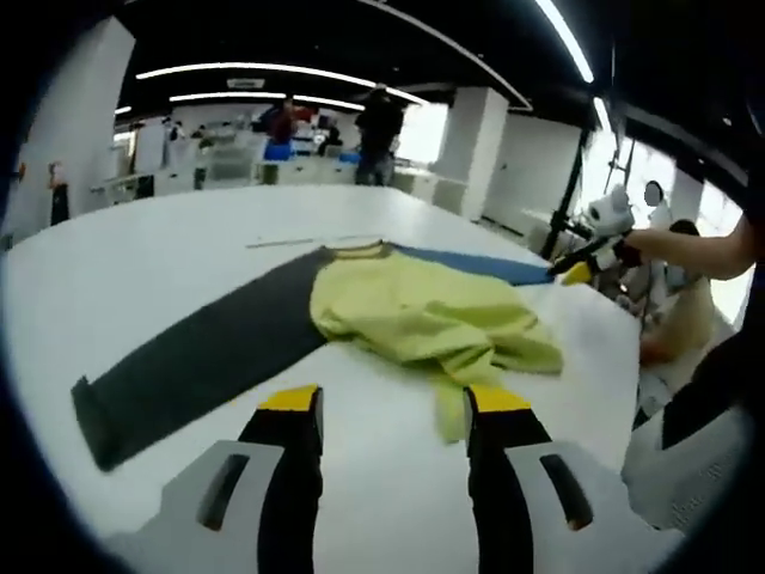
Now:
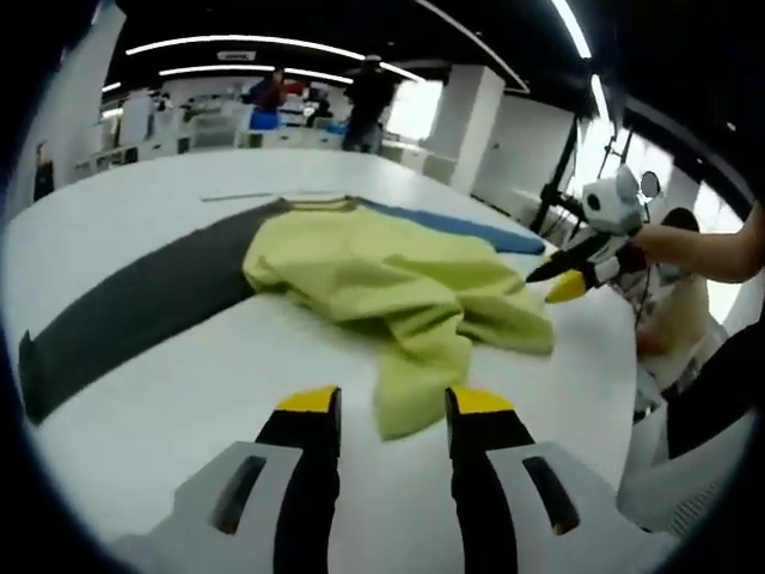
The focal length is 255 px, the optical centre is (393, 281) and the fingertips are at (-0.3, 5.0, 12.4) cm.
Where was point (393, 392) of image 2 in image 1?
[447, 413]
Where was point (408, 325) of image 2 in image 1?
[455, 362]
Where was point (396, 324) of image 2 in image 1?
[446, 361]
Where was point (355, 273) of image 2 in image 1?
[412, 326]
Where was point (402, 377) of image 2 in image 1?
[452, 402]
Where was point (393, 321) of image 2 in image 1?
[444, 359]
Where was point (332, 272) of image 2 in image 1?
[395, 322]
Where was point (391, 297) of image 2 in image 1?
[441, 342]
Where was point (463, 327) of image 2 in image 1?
[494, 359]
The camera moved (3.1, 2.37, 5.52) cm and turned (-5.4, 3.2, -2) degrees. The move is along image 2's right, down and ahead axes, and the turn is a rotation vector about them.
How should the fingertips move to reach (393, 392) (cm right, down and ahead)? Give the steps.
Same point in image 1: (447, 413)
Lens distortion: too large to triangulate
Depth by eye ≈ 13.7 cm
Right of the camera ≈ 0.0 cm
Down from the camera ≈ 6.4 cm
From the fingertips = (right, down, depth) − fingertips = (0.0, 6.4, 13.7) − (-0.3, 5.0, 12.4) = (0.3, 1.4, 1.3) cm
Between the fingers? maybe
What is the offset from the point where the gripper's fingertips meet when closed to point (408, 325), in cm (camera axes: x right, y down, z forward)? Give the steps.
Same point in image 1: (455, 362)
Lens distortion: too large to triangulate
Depth by eye ≈ 16.2 cm
Right of the camera = (x − centre x) × depth ÷ focal length = (408 − 393) × 16.2 ÷ 255 = 1.0 cm
Down from the camera = (y − centre y) × depth ÷ focal length = (325 − 281) × 16.2 ÷ 255 = 2.8 cm
From the fingertips = (right, down, depth) − fingertips = (1.0, 2.8, 16.2) − (-0.3, 5.0, 12.4) = (1.3, -2.2, 3.8) cm
Between the fingers? no
